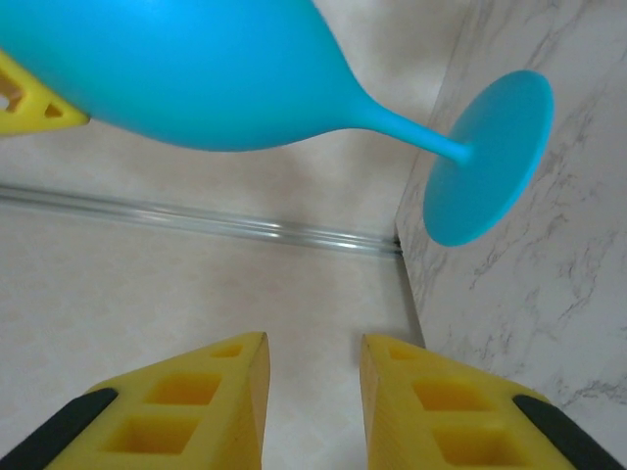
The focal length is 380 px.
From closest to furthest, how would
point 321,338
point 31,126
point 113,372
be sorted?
point 31,126 < point 113,372 < point 321,338

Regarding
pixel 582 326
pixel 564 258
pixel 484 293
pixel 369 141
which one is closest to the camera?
pixel 582 326

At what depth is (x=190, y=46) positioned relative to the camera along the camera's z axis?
0.104m

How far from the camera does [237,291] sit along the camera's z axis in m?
0.678

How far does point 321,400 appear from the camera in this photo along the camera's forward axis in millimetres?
541

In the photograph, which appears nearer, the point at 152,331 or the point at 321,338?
the point at 152,331

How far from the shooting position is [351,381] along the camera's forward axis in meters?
0.574

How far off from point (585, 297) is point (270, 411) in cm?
40.1

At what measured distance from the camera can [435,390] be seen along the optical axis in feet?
0.234

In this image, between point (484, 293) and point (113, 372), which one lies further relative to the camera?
point (113, 372)

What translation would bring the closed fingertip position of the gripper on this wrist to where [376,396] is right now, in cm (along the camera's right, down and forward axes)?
(1.1, 0.1, -2.2)

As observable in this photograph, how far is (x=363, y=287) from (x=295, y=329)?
0.571 ft

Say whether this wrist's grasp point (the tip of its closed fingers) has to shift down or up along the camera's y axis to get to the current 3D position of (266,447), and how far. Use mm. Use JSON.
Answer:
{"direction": "down", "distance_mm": 239}

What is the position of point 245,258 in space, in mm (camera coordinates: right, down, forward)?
(-130, 50, 746)

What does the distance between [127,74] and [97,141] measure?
69.5cm

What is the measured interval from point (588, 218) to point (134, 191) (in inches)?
29.45

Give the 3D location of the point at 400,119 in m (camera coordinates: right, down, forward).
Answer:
(0.034, -0.043, 0.146)

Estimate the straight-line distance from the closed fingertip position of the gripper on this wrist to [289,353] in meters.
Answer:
0.523

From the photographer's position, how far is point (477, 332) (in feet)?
1.354

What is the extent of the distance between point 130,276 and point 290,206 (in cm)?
32.3

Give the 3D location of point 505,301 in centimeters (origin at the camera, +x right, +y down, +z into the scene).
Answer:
(18.8, 6.6, 37.1)

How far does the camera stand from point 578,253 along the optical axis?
28.7cm

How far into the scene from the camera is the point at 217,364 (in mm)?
73

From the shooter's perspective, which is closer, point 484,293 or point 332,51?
point 332,51

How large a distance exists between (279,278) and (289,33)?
62.5 centimetres

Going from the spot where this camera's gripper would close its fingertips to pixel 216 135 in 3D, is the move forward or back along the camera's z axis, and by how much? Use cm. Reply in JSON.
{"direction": "forward", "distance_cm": 3.3}

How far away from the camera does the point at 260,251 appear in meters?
0.772
